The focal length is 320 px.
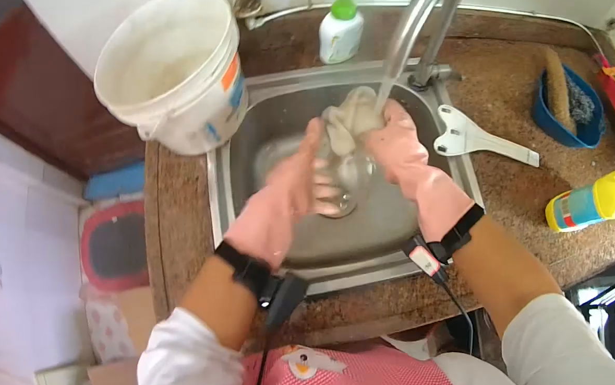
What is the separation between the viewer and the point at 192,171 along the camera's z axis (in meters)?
0.524

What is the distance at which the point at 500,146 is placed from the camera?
1.652ft

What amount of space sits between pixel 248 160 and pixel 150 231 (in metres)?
0.251

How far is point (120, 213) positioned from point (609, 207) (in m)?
1.692

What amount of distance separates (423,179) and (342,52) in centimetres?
31.8

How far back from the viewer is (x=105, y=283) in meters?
1.226

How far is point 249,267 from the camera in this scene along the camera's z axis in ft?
1.097

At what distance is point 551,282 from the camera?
256 millimetres

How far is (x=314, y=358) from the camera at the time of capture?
0.290 m

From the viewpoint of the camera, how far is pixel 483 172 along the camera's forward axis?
50.3cm

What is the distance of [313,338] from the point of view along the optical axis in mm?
448

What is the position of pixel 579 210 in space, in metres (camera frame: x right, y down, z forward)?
(0.427, 0.033, 0.369)

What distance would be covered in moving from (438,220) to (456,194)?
0.037 metres

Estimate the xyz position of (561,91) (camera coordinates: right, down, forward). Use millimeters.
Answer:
(486, -199, 451)

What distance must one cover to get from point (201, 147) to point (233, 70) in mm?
153

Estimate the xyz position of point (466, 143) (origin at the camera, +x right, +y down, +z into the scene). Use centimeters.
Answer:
(27.8, -8.7, 50.5)

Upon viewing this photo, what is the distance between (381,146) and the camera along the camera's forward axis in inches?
14.57

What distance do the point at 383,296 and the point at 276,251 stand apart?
0.673 ft
